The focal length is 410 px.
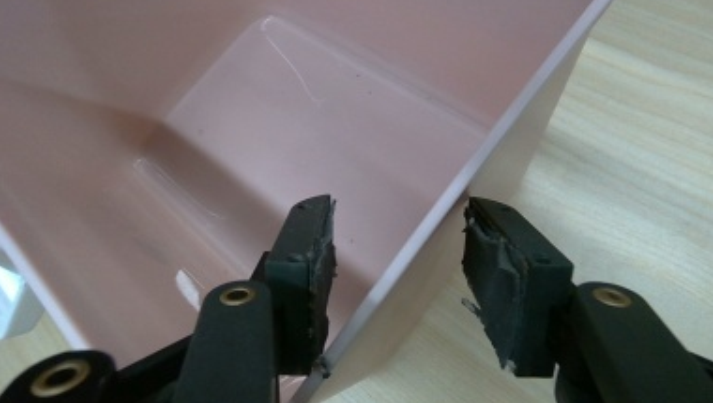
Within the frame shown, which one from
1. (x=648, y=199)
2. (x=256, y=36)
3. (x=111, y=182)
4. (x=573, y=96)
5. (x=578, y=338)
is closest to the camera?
(x=578, y=338)

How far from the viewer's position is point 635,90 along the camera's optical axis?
20.7 centimetres

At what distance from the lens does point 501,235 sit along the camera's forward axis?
81mm

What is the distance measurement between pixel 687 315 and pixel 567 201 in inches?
2.67

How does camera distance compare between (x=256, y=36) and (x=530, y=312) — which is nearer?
(x=530, y=312)

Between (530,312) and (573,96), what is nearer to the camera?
(530,312)

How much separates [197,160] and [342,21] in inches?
4.80

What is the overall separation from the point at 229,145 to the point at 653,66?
0.241 meters

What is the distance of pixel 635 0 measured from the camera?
0.734 feet

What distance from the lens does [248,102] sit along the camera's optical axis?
0.261 meters

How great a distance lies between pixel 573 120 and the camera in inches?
8.25

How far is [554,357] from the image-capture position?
7.1 cm

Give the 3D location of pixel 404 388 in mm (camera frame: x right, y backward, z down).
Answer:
(22, -188, 87)

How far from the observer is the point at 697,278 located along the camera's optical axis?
0.573 ft

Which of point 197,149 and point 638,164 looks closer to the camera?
point 638,164

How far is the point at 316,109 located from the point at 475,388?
0.567 feet

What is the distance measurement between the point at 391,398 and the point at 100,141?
21.6 cm

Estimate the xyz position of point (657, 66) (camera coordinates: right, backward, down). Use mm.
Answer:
(157, -209, -71)

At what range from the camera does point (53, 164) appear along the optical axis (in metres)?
0.216

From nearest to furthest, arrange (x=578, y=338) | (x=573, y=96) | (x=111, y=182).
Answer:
(x=578, y=338) → (x=573, y=96) → (x=111, y=182)

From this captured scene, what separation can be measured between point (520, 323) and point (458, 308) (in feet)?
0.417

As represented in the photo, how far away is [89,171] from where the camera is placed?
237 mm

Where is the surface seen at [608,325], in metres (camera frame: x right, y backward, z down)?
(0.038, -0.060, 0.019)
